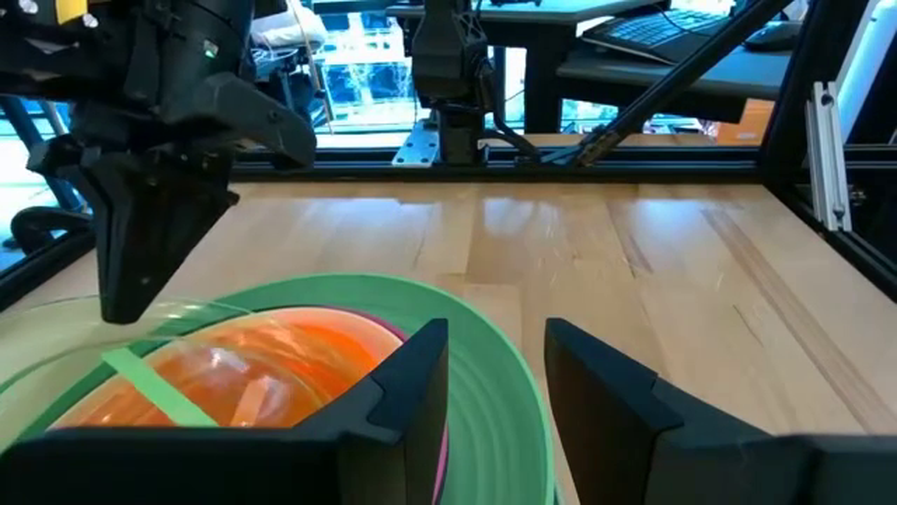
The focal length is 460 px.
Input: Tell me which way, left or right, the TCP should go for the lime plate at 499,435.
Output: right
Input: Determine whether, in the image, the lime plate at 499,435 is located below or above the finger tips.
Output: below
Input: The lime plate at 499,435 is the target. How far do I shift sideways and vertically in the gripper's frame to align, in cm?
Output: 1.3 right / 10.7 down
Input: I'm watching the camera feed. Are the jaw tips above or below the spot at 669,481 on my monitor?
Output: above
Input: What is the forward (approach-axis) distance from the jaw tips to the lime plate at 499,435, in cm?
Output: 8.7
